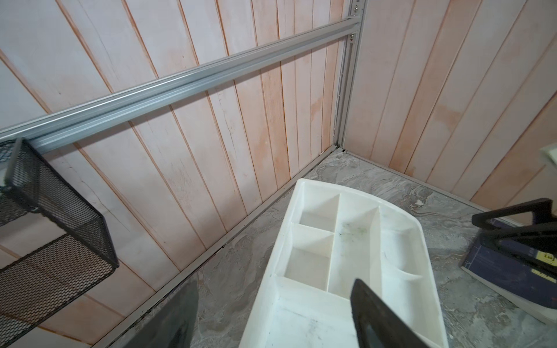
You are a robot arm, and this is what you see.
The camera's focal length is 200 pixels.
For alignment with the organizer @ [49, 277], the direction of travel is left.
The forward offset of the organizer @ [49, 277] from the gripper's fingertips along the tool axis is 0.091m.
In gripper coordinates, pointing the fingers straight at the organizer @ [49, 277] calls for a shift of 0.261m to the left and 0.110m down.
